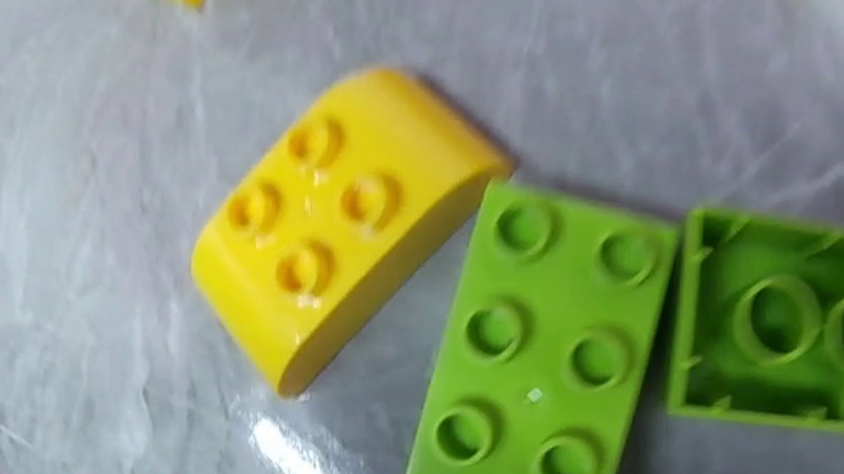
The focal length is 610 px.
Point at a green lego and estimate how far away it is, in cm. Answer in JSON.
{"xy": [557, 308], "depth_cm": 9.1}
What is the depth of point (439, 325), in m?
0.11
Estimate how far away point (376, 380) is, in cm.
11.5
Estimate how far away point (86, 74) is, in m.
0.14
